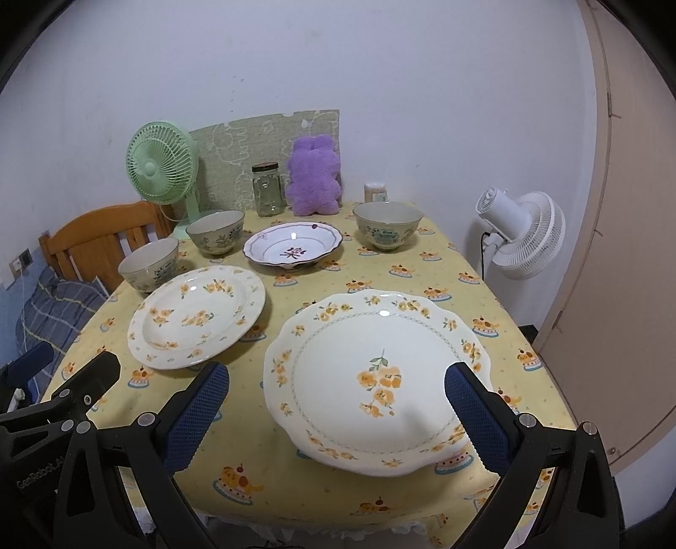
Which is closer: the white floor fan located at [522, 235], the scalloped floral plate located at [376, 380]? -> It's the scalloped floral plate.
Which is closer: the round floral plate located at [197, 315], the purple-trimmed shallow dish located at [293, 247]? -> It's the round floral plate.
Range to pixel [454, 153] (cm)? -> Roughly 65.3 cm.
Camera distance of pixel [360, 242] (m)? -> Roughly 0.505 m from the viewpoint.
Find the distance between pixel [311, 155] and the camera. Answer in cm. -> The depth is 59.5 cm.
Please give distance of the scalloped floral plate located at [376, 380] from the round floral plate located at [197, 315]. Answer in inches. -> Around 10.2 in.
